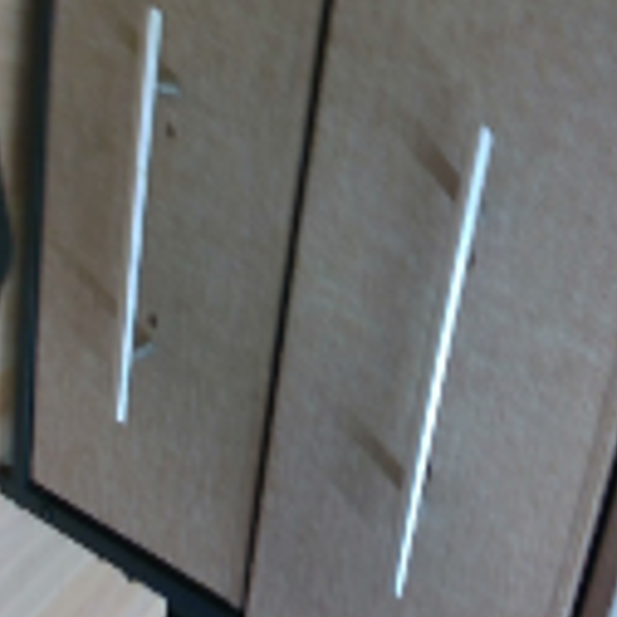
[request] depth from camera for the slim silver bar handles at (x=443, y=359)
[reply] Its depth is about 34.9 cm.
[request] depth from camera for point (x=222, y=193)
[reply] Its depth is about 40.2 cm.
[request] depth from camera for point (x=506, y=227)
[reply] Its depth is about 33.1 cm.
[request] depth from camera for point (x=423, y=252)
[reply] Its depth is about 35.1 cm.
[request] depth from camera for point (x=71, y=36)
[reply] Its depth is about 43.5 cm.
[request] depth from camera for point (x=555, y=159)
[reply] Its depth is about 31.8 cm.
